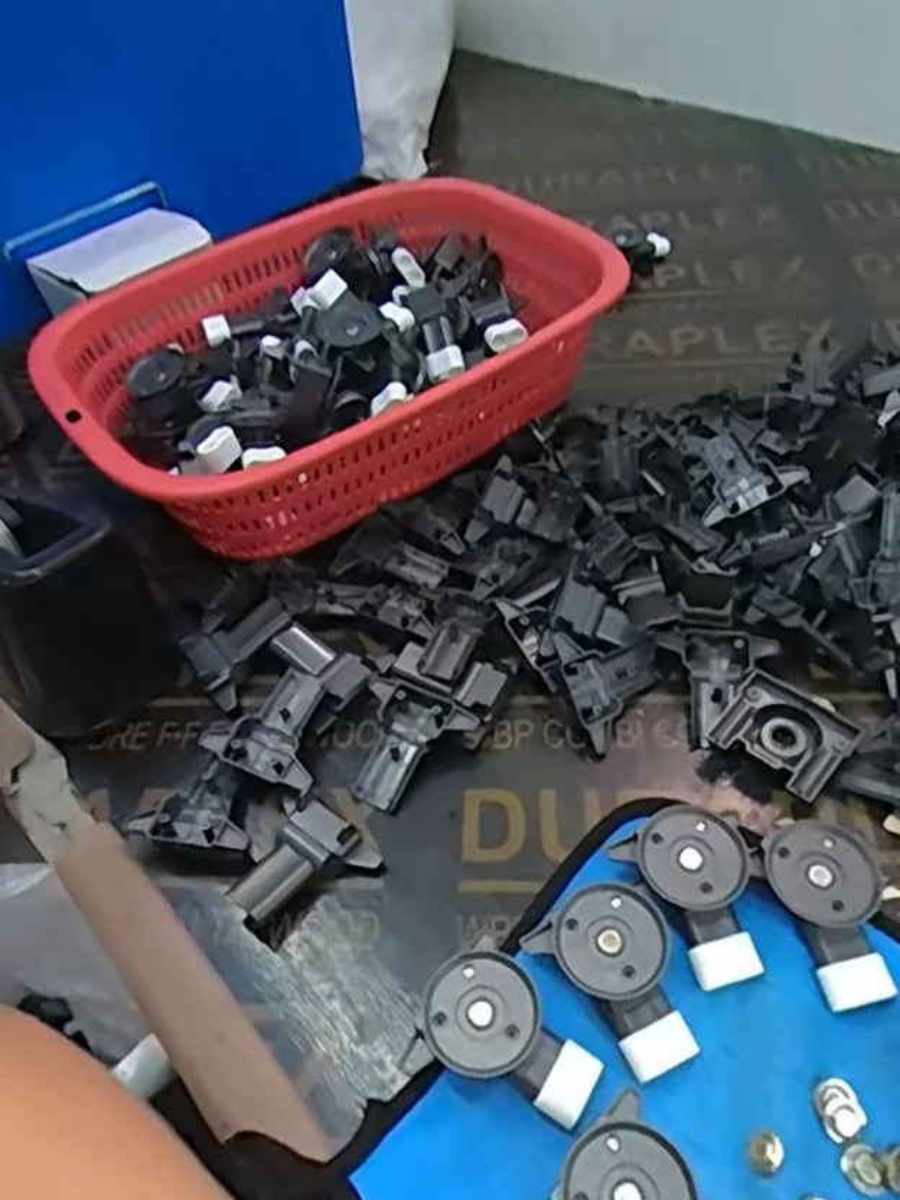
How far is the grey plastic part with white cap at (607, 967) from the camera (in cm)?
33.0
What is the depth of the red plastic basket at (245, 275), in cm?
57.1
